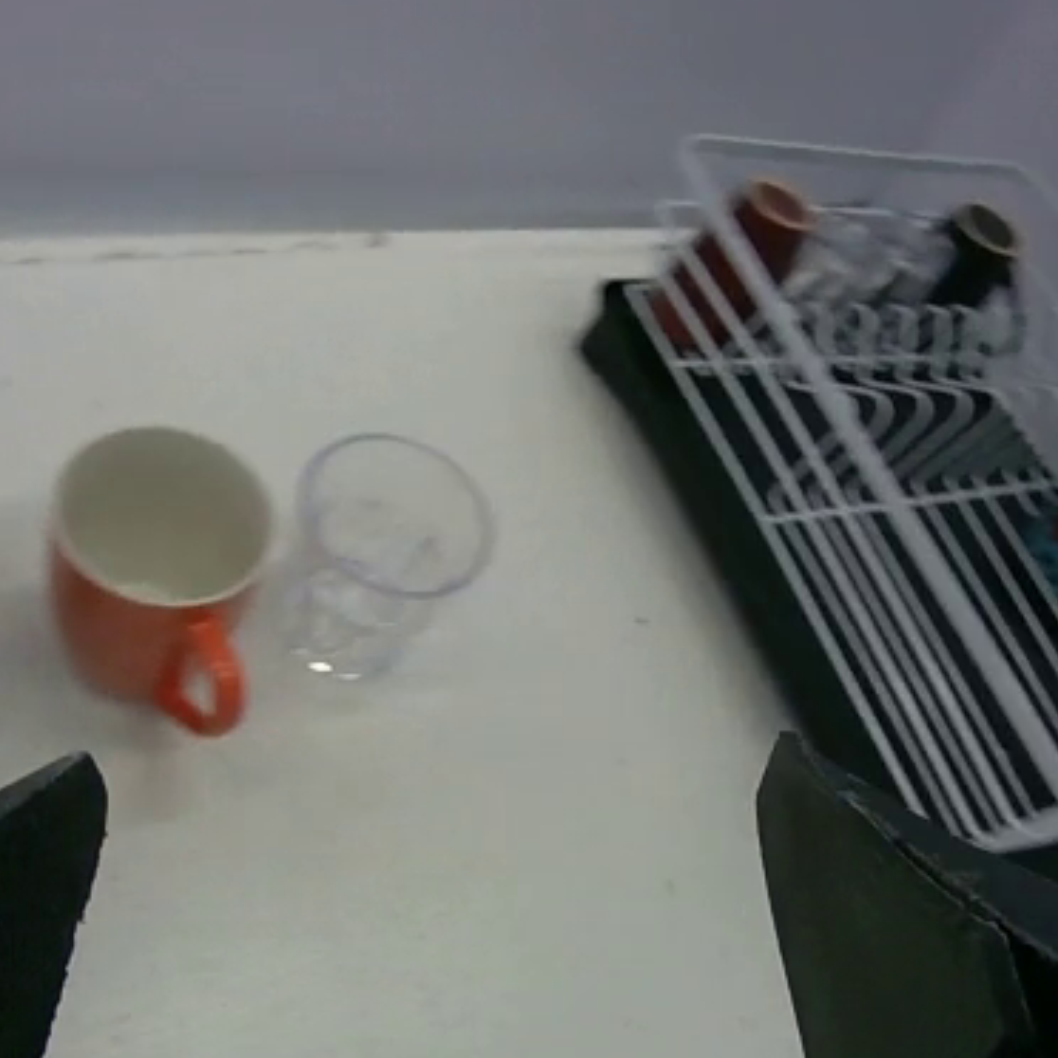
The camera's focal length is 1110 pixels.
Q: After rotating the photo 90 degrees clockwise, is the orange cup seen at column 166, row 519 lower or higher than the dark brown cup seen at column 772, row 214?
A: higher
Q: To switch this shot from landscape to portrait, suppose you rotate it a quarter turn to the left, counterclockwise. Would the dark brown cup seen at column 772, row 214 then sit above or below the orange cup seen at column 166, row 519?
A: above
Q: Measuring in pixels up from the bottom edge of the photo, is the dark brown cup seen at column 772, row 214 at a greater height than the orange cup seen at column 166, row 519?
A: yes
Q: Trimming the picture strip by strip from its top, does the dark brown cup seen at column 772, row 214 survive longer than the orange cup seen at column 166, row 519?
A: no
